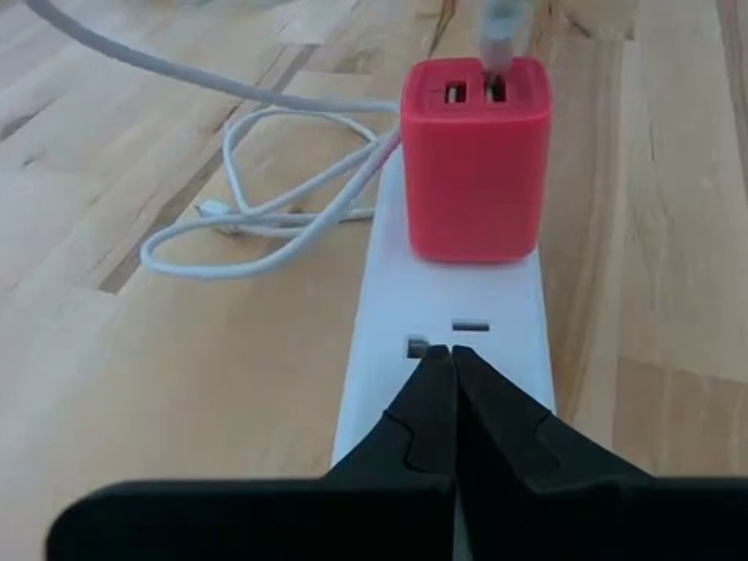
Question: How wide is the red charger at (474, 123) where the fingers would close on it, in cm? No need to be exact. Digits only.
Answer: 3

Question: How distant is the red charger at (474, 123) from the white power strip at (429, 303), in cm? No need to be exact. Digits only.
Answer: 4

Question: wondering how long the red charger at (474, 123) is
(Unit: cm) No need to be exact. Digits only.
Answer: 5

